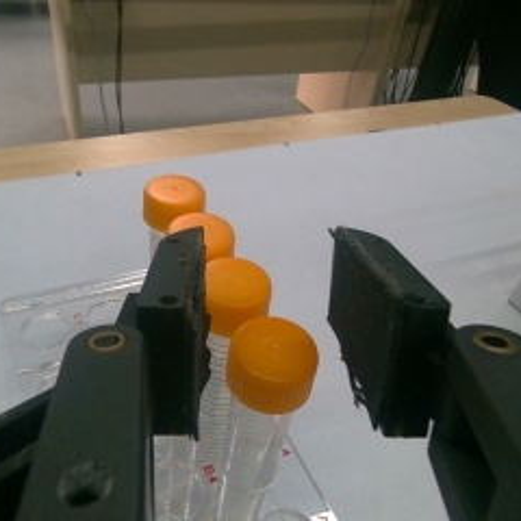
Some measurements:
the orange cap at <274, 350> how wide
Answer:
approximately 0.019 metres
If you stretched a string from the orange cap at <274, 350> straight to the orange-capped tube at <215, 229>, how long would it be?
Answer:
approximately 0.044 metres
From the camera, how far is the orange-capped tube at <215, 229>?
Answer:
approximately 0.136 metres
